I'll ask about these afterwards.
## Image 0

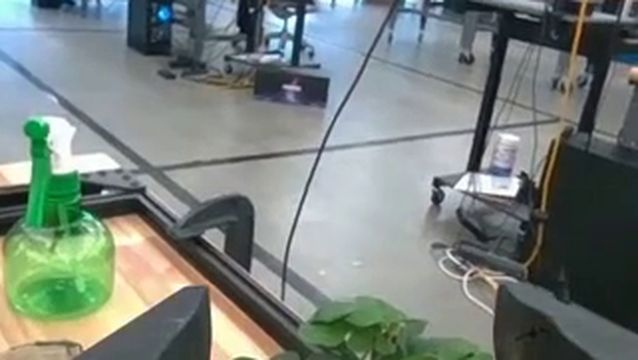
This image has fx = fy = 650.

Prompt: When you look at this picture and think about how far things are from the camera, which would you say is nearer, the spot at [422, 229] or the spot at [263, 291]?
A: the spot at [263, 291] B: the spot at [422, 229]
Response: A

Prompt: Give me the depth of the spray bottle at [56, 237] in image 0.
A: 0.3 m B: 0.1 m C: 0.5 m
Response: C

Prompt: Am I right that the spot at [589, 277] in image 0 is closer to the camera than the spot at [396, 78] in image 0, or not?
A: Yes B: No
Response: A

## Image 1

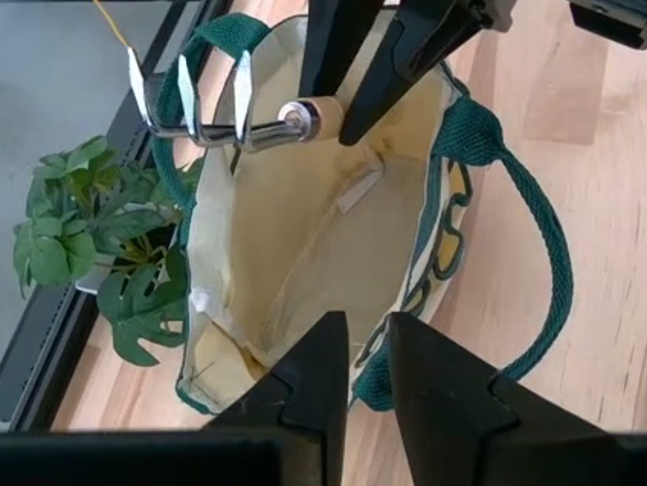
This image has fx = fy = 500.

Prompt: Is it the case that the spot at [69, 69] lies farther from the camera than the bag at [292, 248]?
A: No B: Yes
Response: B

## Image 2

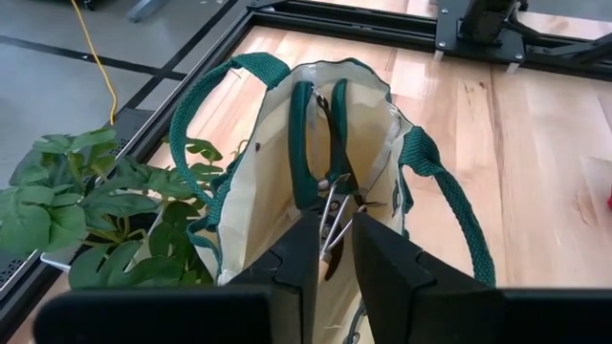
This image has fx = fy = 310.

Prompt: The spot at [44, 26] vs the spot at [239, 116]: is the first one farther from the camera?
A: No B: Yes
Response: B

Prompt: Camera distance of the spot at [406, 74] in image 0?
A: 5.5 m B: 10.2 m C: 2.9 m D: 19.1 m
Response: A

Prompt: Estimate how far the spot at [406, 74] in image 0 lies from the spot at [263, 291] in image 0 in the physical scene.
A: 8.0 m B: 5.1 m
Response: B

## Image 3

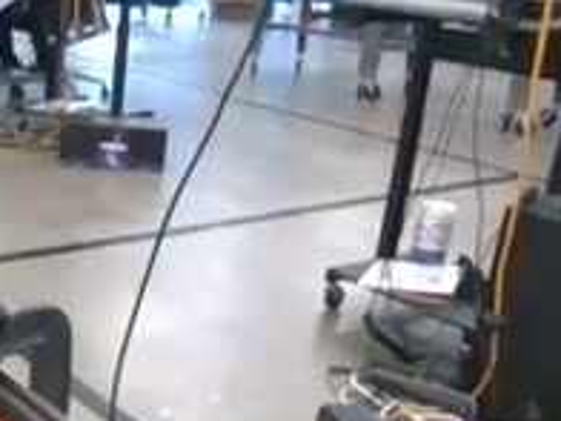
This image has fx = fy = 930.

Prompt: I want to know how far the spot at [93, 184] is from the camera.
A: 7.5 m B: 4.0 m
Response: B

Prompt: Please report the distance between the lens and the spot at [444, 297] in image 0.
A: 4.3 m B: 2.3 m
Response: B

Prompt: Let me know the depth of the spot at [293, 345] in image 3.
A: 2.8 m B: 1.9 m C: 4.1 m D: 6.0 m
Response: A

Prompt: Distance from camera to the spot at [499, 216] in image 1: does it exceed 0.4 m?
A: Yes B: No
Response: B

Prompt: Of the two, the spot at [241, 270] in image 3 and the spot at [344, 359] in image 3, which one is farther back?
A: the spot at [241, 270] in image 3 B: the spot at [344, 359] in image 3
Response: A

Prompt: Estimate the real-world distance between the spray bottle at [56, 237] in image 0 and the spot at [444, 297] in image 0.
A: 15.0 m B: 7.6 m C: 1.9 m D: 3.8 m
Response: C

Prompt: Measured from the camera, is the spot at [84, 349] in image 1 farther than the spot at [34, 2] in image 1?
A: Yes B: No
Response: B

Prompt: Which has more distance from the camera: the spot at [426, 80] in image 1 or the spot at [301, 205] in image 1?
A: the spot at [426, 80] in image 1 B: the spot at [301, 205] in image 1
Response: B

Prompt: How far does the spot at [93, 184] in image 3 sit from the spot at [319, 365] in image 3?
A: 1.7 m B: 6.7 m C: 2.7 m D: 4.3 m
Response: A

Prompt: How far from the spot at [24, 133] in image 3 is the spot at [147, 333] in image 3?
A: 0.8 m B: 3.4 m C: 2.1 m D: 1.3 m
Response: C

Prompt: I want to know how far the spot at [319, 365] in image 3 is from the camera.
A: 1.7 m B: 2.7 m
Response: B

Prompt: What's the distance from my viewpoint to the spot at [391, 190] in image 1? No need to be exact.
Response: 0.4 m

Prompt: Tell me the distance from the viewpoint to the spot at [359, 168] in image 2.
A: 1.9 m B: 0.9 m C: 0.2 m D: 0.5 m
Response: C

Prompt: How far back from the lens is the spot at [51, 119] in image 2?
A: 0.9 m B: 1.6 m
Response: B

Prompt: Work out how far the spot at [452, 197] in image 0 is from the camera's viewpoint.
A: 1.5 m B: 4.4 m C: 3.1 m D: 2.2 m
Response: C

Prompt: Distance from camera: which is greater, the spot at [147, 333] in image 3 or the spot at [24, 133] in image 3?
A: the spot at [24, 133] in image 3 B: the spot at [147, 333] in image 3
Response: A

